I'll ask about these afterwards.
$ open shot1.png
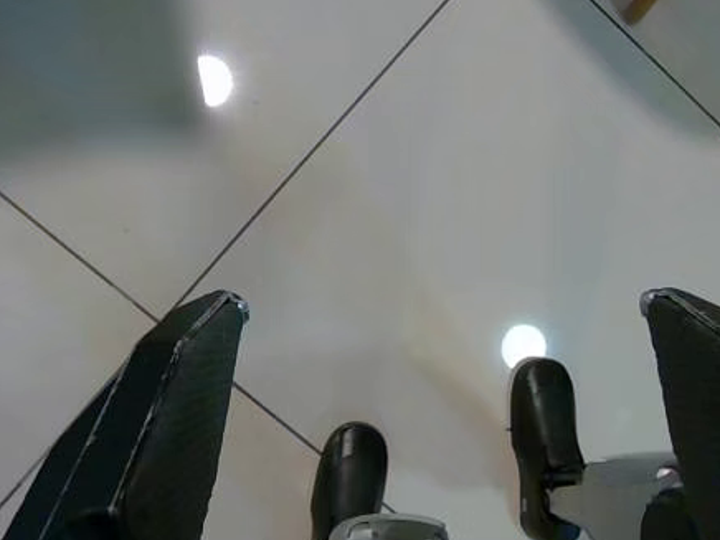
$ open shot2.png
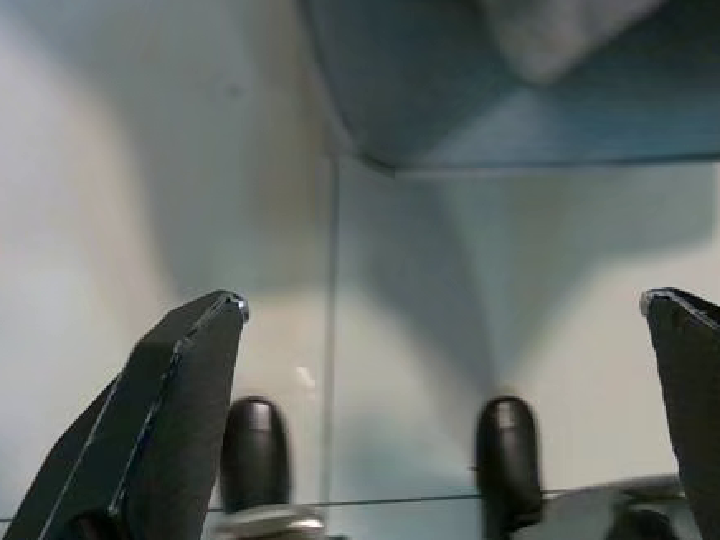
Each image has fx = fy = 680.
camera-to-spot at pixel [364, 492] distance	0.676 m
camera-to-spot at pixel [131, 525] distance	0.073 m
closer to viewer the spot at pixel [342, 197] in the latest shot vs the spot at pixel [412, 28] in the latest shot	the spot at pixel [412, 28] in the latest shot
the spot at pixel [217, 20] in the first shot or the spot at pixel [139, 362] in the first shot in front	the spot at pixel [139, 362] in the first shot
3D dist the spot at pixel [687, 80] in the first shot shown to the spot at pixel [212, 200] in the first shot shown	0.571 m
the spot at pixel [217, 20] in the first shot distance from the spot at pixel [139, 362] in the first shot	0.686 m
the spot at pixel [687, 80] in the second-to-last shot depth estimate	0.777 m
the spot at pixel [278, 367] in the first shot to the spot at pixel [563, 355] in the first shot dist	0.303 m
